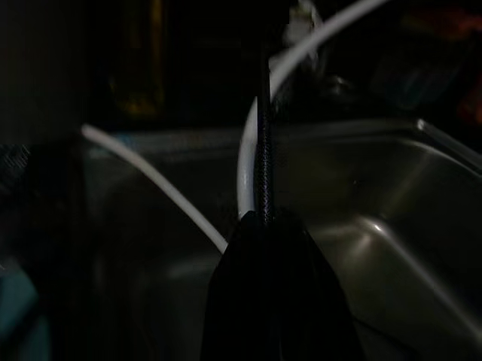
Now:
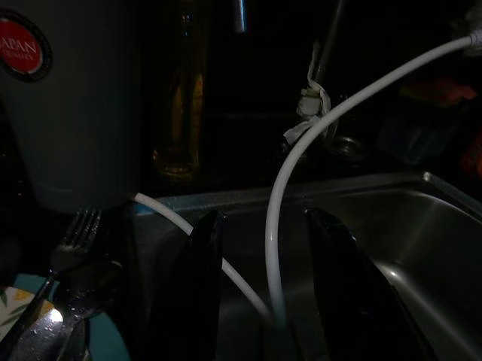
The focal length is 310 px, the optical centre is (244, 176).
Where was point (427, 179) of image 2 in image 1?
[420, 127]
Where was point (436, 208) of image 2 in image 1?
[429, 159]
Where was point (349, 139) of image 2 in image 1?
[340, 80]
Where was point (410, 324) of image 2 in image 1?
on the gripper
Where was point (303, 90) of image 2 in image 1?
[291, 11]
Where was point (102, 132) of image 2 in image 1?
[21, 34]
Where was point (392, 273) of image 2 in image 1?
[376, 226]
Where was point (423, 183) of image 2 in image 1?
[416, 131]
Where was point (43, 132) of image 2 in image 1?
out of view
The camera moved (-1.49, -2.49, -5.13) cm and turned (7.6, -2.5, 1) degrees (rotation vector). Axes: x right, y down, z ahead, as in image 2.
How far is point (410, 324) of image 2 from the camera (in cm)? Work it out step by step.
Same point in image 1: it moves with the camera, so can't triangulate
Depth by eye: about 6.2 cm
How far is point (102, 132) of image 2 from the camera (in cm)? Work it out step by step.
Same point in image 1: (21, 34)
Lens distortion: small
Corrected for the turn = (21, 34) rotated by (-7.6, 2.5, -1) degrees = (49, 88)
Parallax in x = 49 - 102 = -53 px
Pixels from centre = 49 - 244 = -195 px
Depth = (focal length * move right - pixels from centre * move ahead) / parallax = (310 * (-1.49) - (-195) * (-5.13)) / (-53) = (-461.9 - 1000.35) / (-53) = -1462.25 / (-53) = 27.6 cm
